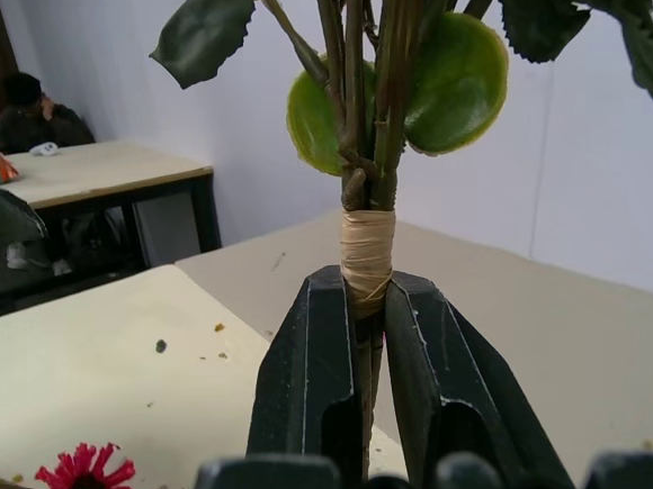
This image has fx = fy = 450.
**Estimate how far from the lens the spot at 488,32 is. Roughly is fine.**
0.09m

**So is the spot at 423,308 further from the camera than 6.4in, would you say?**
no

